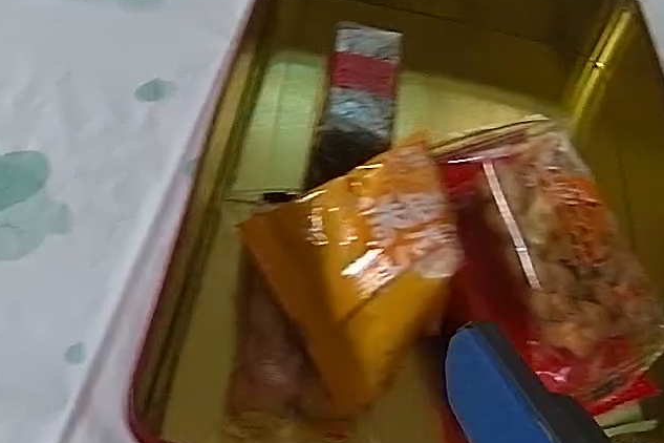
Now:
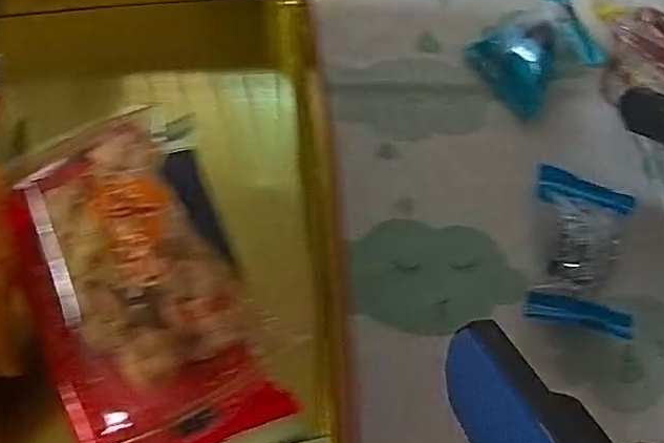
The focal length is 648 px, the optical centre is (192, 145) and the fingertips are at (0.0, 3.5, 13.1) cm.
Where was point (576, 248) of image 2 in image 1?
out of view
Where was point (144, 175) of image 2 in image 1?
[582, 175]
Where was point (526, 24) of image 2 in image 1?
out of view
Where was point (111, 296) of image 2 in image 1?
[565, 270]
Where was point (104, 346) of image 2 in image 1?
[551, 314]
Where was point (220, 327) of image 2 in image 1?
[637, 310]
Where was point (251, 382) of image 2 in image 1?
[647, 359]
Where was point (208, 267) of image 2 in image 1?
[634, 260]
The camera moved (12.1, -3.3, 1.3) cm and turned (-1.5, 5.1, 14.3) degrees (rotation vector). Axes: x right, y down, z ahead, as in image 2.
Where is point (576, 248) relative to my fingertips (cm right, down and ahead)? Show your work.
In image 1: out of view, so can't triangulate
Depth ~ 18.8 cm
Right of the camera ~ 12.9 cm
Down from the camera ~ 3.5 cm
From the fingertips = (right, down, depth) - fingertips = (12.9, 3.5, 18.8) - (0.0, 3.5, 13.1) = (12.9, 0.0, 5.7) cm
If I closed now, would that point be between the fingertips? no
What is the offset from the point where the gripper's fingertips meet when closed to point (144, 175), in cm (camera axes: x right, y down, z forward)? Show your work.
In image 1: (582, 175)
Lens distortion: too large to triangulate
Depth ~ 18.0 cm
Right of the camera = (x - centre x) * depth / focal length = (144 - 192) * 18.0 / 648 = -1.3 cm
Down from the camera = (y - centre y) * depth / focal length = (175 - 145) * 18.0 / 648 = 0.8 cm
From the fingertips = (right, down, depth) - fingertips = (-1.3, 0.8, 18.0) - (0.0, 3.5, 13.1) = (-1.3, -2.7, 4.9) cm
If I closed now, would that point be between the fingertips? no
